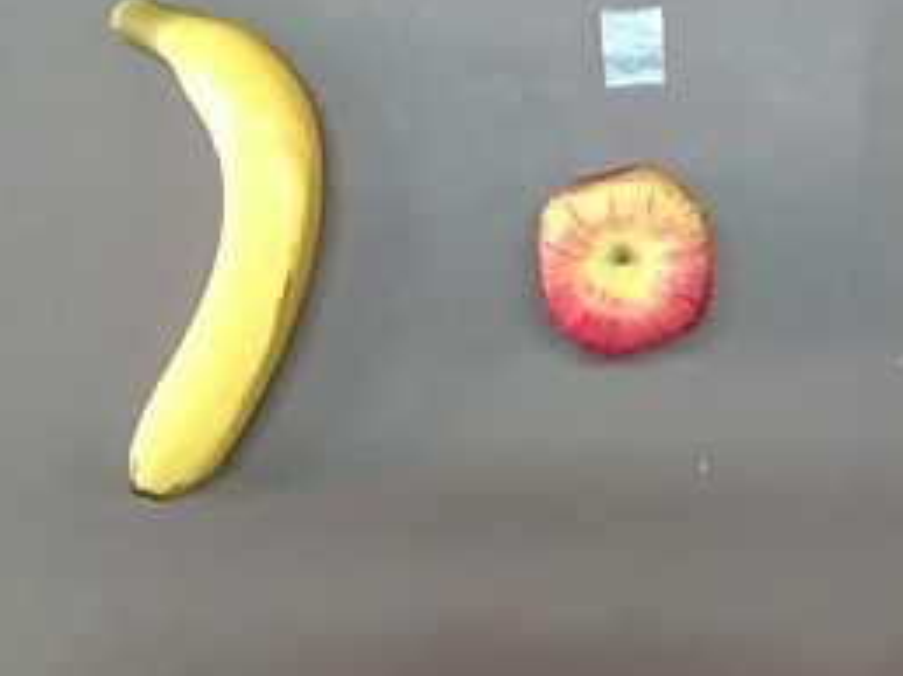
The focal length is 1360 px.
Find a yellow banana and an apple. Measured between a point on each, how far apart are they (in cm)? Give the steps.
Yellow banana: at (229, 243), depth ≈ 50.8 cm
Apple: at (624, 260), depth ≈ 47.9 cm
Difference in the image plane ≈ 14.8 cm
Depth difference = 50.8 - 47.9 = 2.9 cm
Straight-line distance = √(difference in the image plane² + depth difference²) = √(14.8² + 2.9²) = 15.1 cm
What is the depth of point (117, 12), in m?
0.52
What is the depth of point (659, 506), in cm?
54.9
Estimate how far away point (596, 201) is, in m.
0.48
